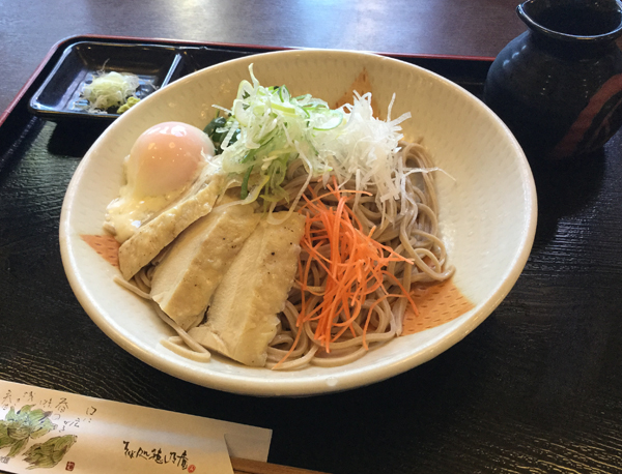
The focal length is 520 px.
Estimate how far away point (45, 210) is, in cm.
29.4
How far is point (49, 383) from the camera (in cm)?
22.8
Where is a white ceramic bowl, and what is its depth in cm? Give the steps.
Pixel: (467, 208)
Opposite edges: (60, 245), (533, 183)
Size in the image = sqrt((533 - 60)^2 + (245 - 183)^2) = 477 px
Real size ≈ 23.2 cm
Depth = focal length * real size / size in the image = 520 * 23.2 / 477 = 25.3 cm
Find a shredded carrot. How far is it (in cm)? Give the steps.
Pixel: (341, 269)
Opposite edges: (329, 350), (335, 182)
Size in the image = sqrt((335 - 329)^2 + (350 - 182)^2) = 168 px
Real size ≈ 7.6 cm
Depth = focal length * real size / size in the image = 520 * 7.6 / 168 = 23.5 cm
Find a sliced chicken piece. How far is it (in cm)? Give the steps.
Pixel: (254, 293)
Opposite edges: (224, 354), (294, 213)
Size in the image = sqrt((294 - 224)^2 + (354 - 213)^2) = 157 px
Real size ≈ 7.0 cm
Depth = focal length * real size / size in the image = 520 * 7.0 / 157 = 23.2 cm
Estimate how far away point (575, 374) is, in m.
0.222
